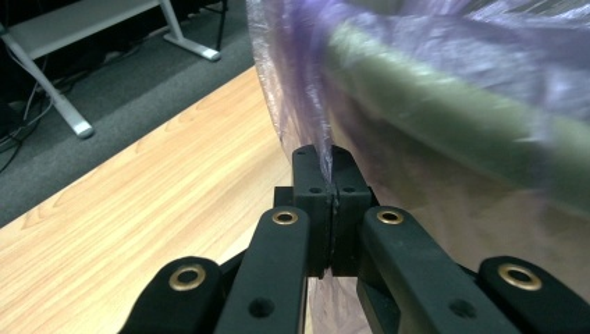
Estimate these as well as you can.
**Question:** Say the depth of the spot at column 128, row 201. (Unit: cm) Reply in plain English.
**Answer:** I'd say 29.4 centimeters.

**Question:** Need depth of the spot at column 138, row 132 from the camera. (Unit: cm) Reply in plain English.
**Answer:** Depth: 137.9 centimeters.

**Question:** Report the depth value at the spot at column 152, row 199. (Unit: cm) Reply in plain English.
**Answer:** About 29.3 centimeters from the camera.

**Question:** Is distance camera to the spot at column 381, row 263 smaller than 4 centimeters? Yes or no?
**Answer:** no

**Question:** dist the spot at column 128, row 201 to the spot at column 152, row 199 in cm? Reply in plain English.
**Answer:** About 2.4 centimeters apart.

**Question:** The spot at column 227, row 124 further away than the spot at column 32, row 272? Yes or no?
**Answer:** yes

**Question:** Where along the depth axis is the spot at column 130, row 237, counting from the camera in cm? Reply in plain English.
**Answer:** Somewhere near 26.7 centimeters.

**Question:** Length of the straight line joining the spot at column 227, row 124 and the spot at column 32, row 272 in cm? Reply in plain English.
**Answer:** Somewhere around 22.5 centimeters.

